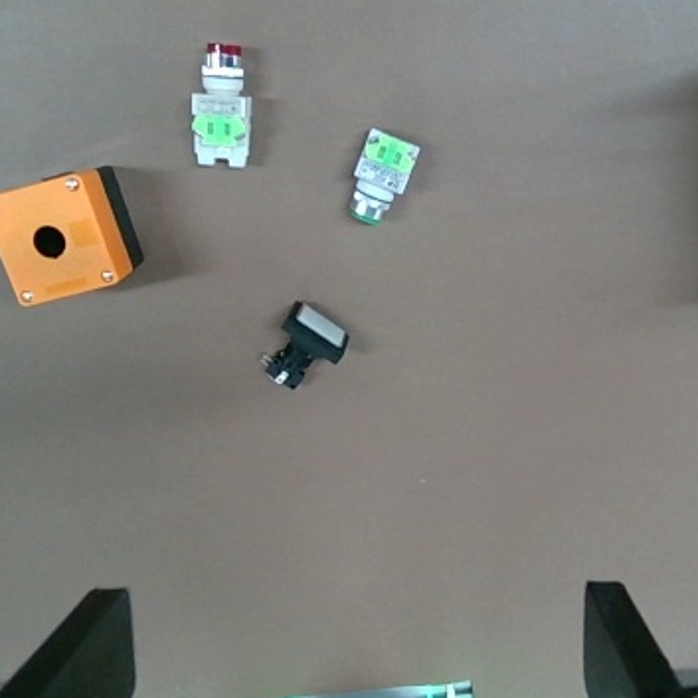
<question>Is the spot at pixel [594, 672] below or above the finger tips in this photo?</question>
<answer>Below.</answer>
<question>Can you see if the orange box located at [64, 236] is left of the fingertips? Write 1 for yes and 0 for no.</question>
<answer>1</answer>
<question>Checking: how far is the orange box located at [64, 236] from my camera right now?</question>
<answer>513 mm.</answer>
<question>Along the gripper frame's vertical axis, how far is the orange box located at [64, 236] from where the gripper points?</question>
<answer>83 mm up.</answer>
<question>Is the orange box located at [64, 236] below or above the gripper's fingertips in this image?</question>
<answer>Above.</answer>
